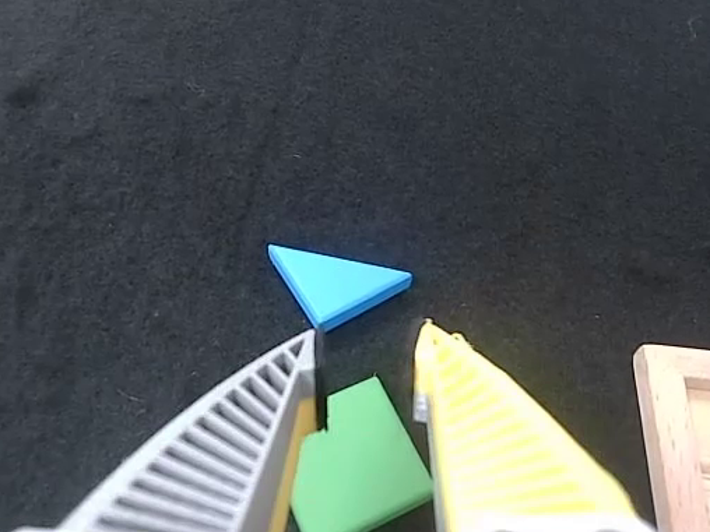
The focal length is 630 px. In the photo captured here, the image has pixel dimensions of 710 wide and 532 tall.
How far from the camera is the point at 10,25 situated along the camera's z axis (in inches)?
9.40

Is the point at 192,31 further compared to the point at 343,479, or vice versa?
the point at 192,31

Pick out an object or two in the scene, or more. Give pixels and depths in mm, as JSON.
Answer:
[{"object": "wooden tray", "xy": [664, 446], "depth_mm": 150}, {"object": "light blue triangle", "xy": [340, 284], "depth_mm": 172}, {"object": "desk", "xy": [136, 83], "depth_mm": 224}, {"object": "green square", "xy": [359, 475], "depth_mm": 144}]

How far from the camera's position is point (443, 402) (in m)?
0.11

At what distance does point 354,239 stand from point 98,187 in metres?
0.08

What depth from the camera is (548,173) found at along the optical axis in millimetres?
206

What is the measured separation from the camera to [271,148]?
20.8 centimetres

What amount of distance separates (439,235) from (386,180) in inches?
1.03

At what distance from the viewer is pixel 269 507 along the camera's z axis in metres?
0.10

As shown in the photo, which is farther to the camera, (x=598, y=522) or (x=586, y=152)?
(x=586, y=152)

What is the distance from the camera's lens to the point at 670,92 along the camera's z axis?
22.9cm

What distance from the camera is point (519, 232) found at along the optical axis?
192mm

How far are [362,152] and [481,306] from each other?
6.6cm

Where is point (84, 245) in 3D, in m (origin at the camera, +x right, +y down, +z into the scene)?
(-0.079, -0.006, 0.186)

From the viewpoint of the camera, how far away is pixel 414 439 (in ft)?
0.51

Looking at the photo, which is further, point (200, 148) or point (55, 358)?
point (200, 148)

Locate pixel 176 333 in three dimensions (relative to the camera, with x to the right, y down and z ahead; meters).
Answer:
(-0.048, 0.018, 0.171)

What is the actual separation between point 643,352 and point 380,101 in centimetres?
11.8
